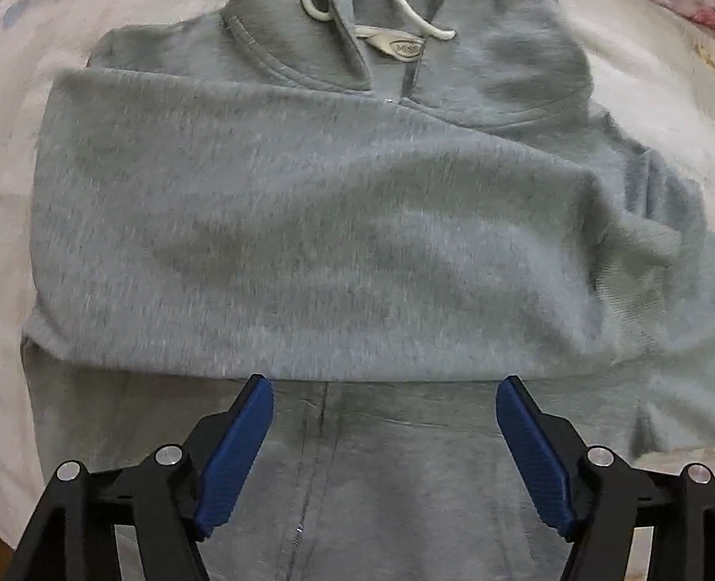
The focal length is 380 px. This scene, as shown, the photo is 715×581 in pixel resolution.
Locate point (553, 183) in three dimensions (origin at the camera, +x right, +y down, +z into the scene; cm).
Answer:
(11.3, -6.2, 19.1)

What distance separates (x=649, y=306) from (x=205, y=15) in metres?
0.353

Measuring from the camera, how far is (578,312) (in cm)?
19.1

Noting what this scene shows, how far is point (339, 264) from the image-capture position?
0.189 metres

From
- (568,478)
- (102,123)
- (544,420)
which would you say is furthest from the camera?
(102,123)

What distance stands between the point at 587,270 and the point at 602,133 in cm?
9.5

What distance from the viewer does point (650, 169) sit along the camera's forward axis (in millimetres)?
195

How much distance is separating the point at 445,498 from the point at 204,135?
0.247 metres

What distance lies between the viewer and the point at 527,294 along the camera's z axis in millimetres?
190

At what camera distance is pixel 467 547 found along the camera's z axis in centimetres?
18.8

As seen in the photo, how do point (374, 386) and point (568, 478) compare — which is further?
point (374, 386)

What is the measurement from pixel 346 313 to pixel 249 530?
0.478ft

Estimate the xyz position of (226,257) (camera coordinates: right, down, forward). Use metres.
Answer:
(-0.068, -0.017, 0.188)

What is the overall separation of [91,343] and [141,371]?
1.39 inches

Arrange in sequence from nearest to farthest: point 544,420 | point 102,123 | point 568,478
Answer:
point 568,478
point 544,420
point 102,123

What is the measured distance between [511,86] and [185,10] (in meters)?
0.226

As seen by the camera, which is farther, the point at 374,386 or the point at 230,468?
the point at 374,386

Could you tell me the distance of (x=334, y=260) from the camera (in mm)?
189

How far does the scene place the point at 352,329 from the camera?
0.189 meters

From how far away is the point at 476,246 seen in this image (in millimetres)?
190

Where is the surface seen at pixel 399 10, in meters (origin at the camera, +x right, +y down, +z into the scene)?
(0.023, -0.176, 0.189)

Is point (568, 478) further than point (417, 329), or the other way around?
point (417, 329)

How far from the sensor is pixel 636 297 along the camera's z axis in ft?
0.632
